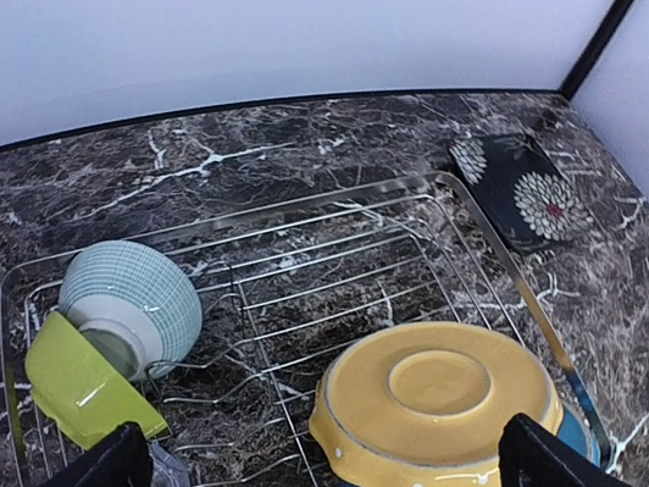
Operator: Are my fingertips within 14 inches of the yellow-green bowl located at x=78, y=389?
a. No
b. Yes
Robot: b.
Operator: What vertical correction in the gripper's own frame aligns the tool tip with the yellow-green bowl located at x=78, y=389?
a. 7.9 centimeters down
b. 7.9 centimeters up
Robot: a.
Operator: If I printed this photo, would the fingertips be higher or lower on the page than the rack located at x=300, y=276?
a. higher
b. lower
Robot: b.
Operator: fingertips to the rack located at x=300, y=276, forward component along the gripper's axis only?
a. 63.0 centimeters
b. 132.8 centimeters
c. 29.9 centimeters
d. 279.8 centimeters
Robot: c.
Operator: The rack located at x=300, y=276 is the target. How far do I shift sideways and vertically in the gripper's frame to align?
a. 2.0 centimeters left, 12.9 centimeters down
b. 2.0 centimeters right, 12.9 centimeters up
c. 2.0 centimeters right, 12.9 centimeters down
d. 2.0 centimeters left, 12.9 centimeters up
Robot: a.
